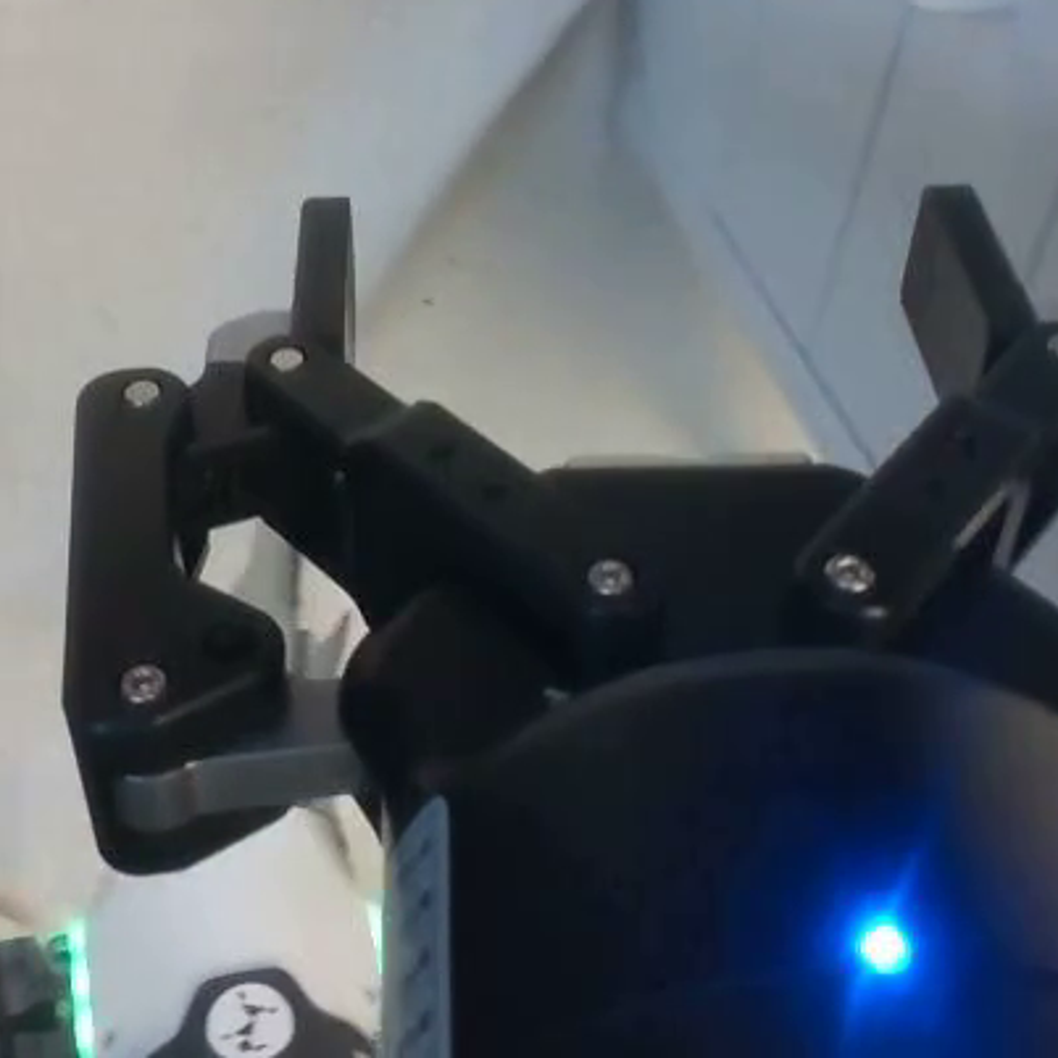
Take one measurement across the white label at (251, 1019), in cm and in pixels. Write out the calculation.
True size ~ 3.8 cm
Opposite edges: (206, 1019), (293, 1019)
Size in pixels = 293 - 206 = 87 px
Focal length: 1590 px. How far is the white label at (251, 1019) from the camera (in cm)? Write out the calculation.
Distance from the camera = focal length * true size / size in pixels = 1590 * 3.8 / 87 = 69.4 cm
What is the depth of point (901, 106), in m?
0.387
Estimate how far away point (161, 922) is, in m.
0.745
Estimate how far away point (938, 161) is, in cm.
37.3
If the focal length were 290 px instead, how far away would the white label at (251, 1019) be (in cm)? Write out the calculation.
Distance from the camera = focal length * true size / size in pixels = 290 * 3.8 / 87 = 12.7 cm
